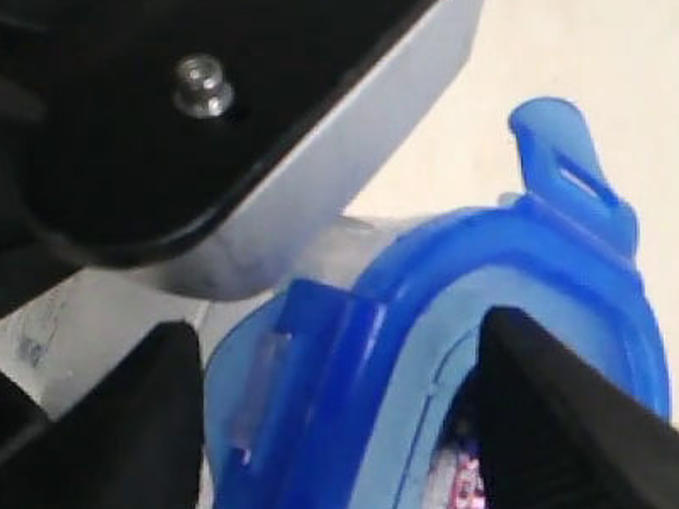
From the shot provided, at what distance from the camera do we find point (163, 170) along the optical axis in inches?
3.32

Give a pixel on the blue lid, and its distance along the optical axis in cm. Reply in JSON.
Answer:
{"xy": [442, 406], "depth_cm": 11.7}

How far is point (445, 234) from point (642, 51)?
364mm

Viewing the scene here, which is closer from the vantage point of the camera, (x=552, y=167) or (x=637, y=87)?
(x=552, y=167)

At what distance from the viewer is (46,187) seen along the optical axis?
0.278ft

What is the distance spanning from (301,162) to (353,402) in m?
0.035

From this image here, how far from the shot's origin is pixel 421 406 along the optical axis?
11.4 cm

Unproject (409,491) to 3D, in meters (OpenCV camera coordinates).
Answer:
(0.009, 0.031, 0.116)

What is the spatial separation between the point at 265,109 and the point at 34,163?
25 millimetres

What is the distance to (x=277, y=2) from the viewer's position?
0.096 metres

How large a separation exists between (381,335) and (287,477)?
21 millimetres

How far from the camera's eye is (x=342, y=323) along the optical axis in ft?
0.355

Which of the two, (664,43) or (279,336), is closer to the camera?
(279,336)

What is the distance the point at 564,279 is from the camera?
132 millimetres

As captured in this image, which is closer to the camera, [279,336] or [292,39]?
[292,39]

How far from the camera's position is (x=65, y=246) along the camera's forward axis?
0.082 meters

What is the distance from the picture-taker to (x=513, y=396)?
98 mm

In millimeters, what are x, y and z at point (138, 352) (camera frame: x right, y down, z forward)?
(-25, 12, 106)
